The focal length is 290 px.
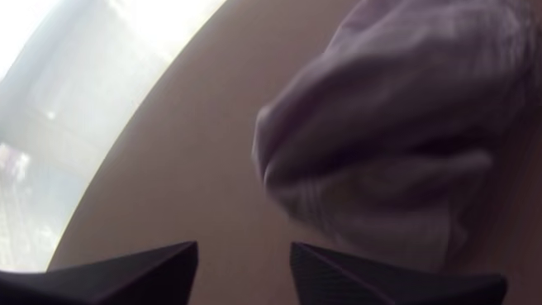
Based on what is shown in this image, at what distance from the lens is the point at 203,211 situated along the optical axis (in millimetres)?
302

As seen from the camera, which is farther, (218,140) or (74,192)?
(74,192)

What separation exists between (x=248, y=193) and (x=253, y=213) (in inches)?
0.92

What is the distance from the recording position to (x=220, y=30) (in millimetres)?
433

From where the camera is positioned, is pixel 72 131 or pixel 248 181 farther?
pixel 72 131

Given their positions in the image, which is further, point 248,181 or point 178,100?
point 178,100

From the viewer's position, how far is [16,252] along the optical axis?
41.2 centimetres

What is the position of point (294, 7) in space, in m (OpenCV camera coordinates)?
(0.040, -0.219, 0.392)

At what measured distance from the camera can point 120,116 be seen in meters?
0.489

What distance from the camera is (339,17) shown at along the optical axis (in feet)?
1.158

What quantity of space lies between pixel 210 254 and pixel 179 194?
0.086 meters

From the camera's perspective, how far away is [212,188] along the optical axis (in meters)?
0.310

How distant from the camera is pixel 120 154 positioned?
395 mm

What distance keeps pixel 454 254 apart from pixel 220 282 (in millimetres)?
225

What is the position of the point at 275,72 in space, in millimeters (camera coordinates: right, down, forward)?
(7, -101, 349)

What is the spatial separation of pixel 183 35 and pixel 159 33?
0.192 feet

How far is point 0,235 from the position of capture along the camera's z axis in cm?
37.6
